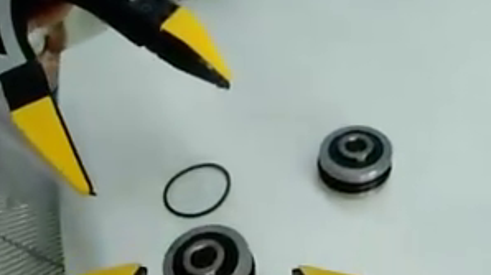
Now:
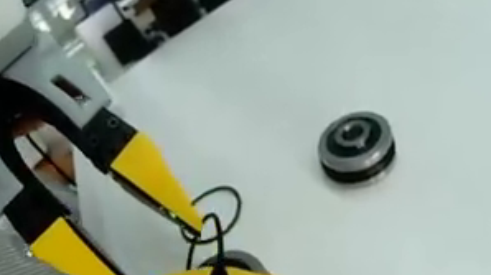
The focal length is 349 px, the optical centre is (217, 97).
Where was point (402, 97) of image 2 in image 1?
[405, 122]
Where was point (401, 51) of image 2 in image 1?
[411, 76]
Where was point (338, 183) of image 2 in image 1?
[331, 190]
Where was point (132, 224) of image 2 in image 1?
[111, 181]
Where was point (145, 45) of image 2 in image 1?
out of view
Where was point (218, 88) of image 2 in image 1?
hidden
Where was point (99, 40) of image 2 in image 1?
out of view
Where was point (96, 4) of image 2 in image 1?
out of view
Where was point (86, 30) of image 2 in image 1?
out of view
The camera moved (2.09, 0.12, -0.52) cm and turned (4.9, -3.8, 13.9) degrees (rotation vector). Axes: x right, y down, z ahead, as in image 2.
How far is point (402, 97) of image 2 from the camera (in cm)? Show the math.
In image 1: (405, 122)
Lens distortion: too large to triangulate
Depth ≈ 20.3 cm
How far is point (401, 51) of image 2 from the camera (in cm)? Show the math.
In image 1: (411, 76)
Lens distortion: too large to triangulate
Depth ≈ 24.5 cm
